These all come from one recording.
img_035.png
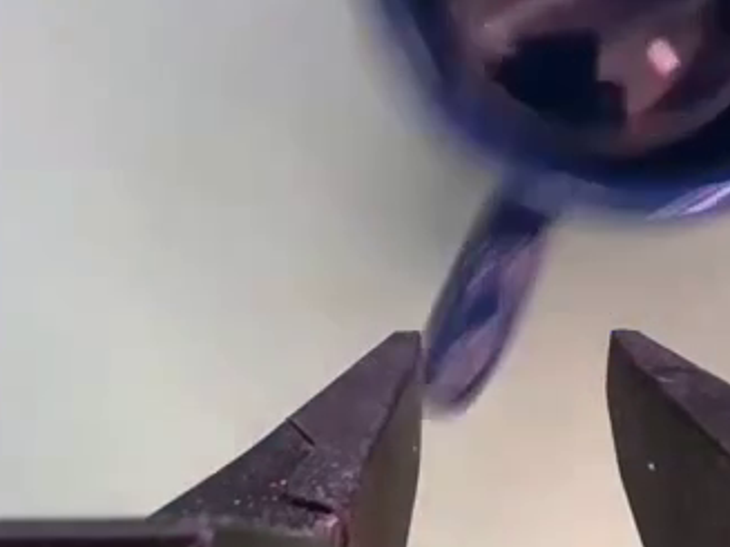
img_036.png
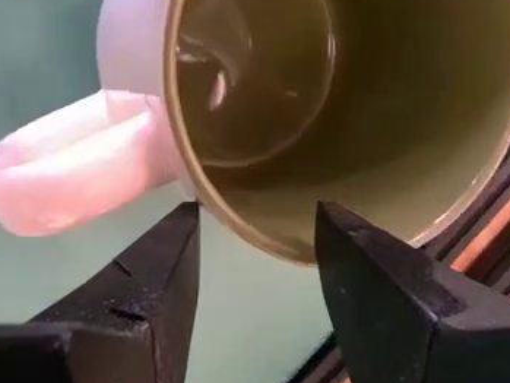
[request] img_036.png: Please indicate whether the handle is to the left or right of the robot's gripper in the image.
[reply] left
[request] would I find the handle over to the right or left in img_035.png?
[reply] right
